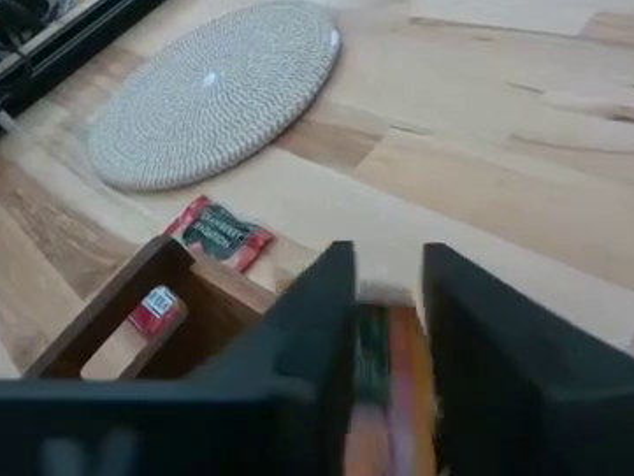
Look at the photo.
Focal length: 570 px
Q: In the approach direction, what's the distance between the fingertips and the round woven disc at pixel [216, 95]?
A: 285 mm
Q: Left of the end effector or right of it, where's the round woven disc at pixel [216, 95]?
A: Left
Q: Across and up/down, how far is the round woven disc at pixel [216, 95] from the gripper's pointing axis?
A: 91 mm to the left / 38 mm down
